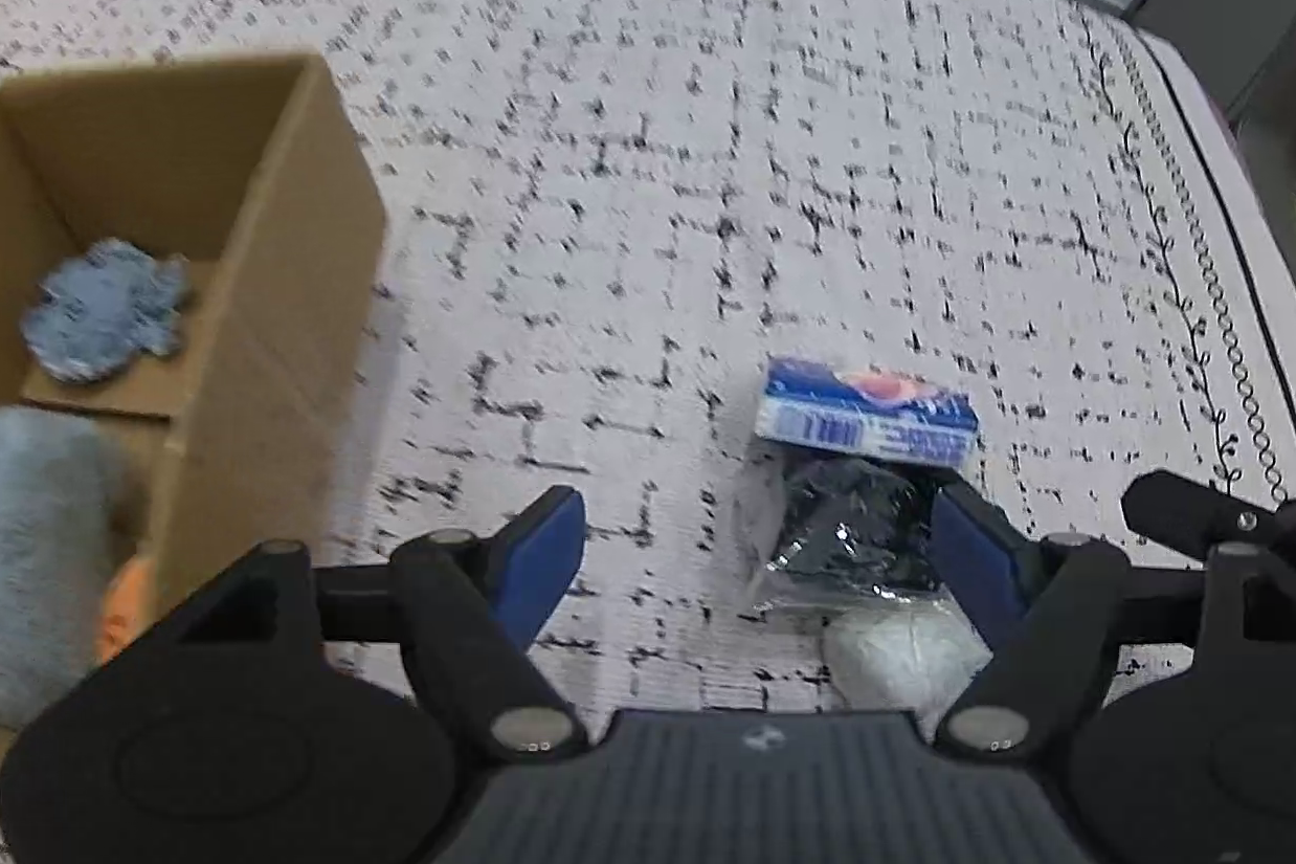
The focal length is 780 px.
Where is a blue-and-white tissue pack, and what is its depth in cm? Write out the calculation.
Position in the image: (868, 417)
Endpoints: (760, 397), (977, 433)
Size in the image = sqrt((977 - 760)^2 + (433 - 397)^2) = 220 px
Physical size ≈ 7.2 cm
Depth = focal length * physical size / size in the image = 780 * 7.2 / 220 = 25.5 cm
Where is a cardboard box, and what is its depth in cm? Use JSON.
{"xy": [281, 285], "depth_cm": 16.5}
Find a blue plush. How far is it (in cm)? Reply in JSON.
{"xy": [107, 313], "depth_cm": 20.2}
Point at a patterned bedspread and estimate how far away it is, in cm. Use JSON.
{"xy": [773, 86], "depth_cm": 39.0}
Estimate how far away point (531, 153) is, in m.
0.33
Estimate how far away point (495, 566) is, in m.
0.10
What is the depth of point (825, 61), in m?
0.41
